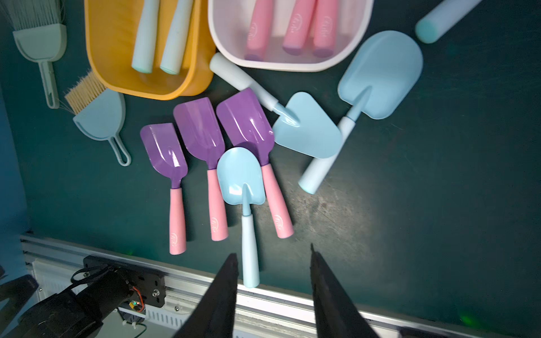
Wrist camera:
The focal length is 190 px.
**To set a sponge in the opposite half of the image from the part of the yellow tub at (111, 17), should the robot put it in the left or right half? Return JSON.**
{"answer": "right"}

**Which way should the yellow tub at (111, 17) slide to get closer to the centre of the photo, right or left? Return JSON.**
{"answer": "right"}

